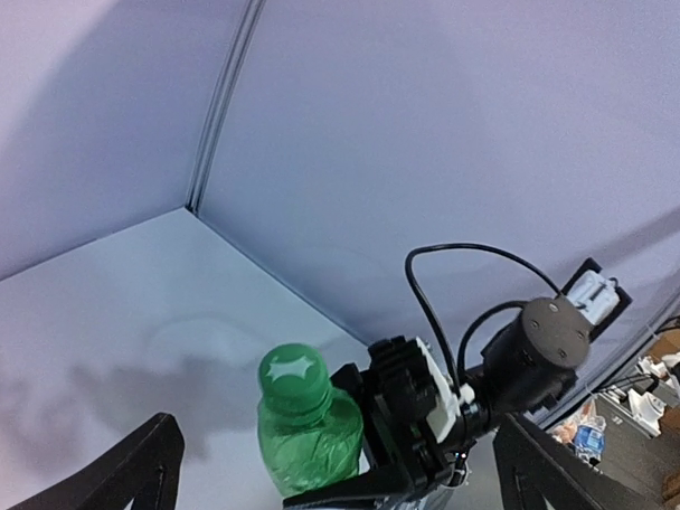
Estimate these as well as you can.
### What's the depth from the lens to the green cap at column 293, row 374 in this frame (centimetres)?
15.2cm

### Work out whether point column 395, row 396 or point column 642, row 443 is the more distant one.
point column 642, row 443

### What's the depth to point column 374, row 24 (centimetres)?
61.2cm

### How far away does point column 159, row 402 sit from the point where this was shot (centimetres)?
51.3cm

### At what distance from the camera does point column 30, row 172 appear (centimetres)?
48.0cm

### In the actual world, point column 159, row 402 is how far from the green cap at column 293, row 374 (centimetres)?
47.9cm

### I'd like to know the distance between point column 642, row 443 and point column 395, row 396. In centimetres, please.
347.9cm

